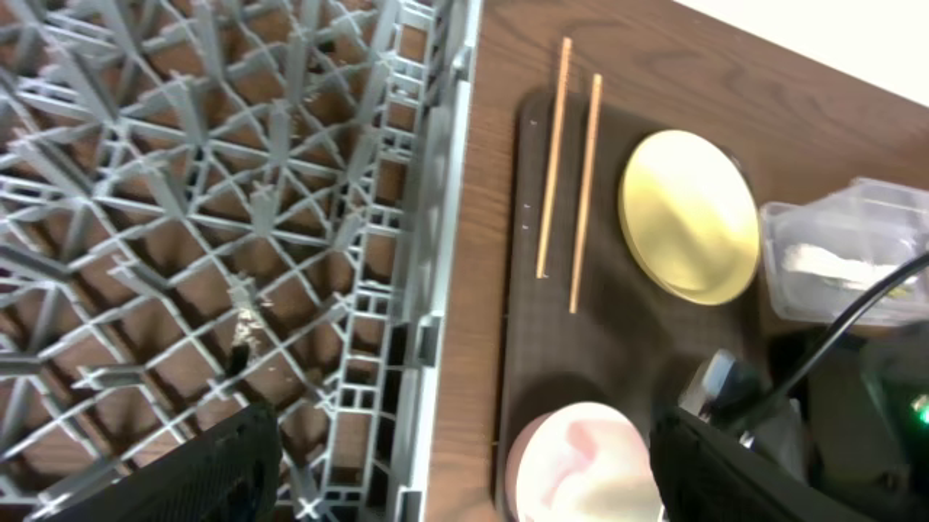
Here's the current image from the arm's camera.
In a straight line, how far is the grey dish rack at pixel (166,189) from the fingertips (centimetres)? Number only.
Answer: 24.5
